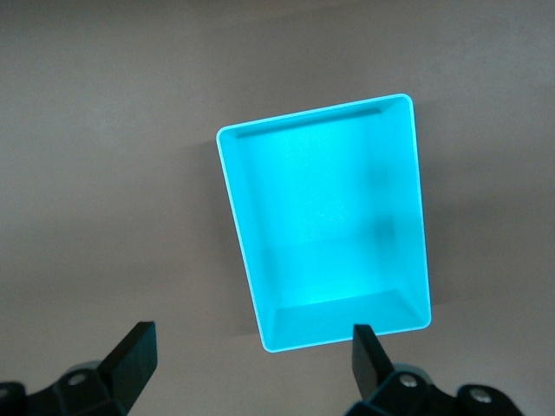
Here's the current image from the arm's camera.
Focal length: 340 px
the surface at (110, 296) z-depth: 20 inches
point-to-point distance the surface at (540, 22)–the surface at (292, 199): 15 inches
the surface at (96, 216) depth from viewpoint: 18 inches
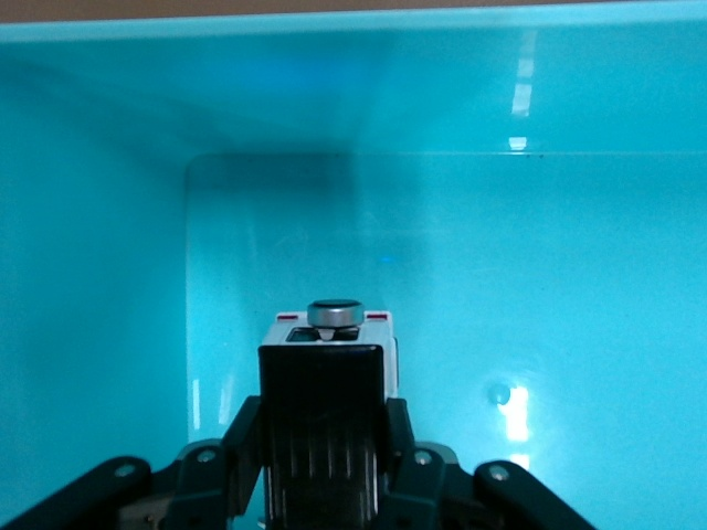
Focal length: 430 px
the surface at (587, 25) z-depth: 4 inches
point-to-point distance the surface at (362, 497)–the surface at (684, 102): 7 inches
the surface at (362, 497) depth from viewpoint: 5 inches
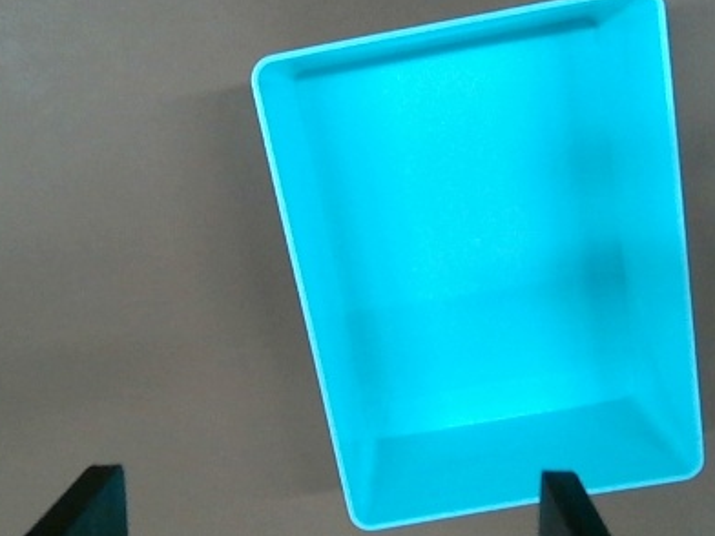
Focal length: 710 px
the surface at (601, 186) z-depth: 18 inches
point-to-point distance the surface at (548, 505)–the surface at (210, 35): 15 inches
the surface at (548, 505) depth from viewpoint: 5 inches
